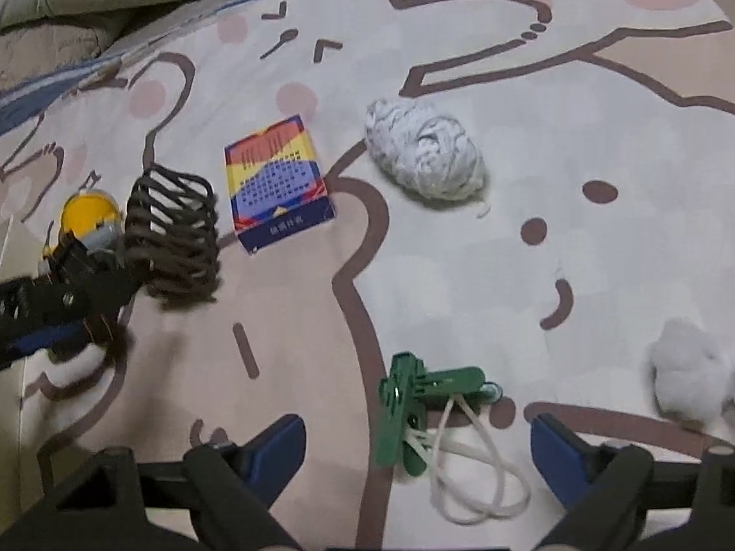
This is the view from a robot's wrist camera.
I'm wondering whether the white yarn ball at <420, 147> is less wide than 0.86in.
no

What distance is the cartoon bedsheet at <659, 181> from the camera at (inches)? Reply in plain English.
The cartoon bedsheet at <659, 181> appears at a camera distance of 9.3in.

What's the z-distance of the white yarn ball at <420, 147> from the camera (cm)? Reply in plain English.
The distance between the lens and the white yarn ball at <420, 147> is 23.9cm.

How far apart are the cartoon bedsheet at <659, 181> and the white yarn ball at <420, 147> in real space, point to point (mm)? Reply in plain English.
Straight-line distance, the cartoon bedsheet at <659, 181> to the white yarn ball at <420, 147>: 133mm.

